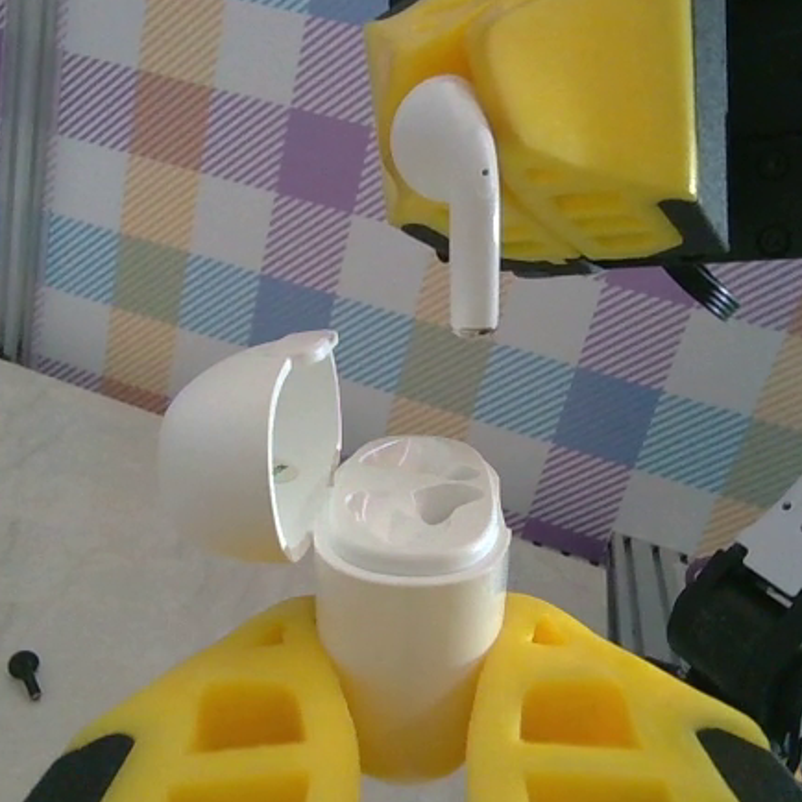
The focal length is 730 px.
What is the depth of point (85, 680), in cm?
42.5
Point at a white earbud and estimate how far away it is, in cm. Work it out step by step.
Pixel: (442, 139)
Opposite edges: (421, 83), (498, 305)
Size in the image = √((498 − 421)² + (305 − 83)²) = 235 px
Real size ≈ 2.9 cm
Depth = focal length × real size ÷ size in the image = 730 × 2.9 ÷ 235 = 9.0 cm
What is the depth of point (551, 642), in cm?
7.9
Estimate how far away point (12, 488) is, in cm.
58.7
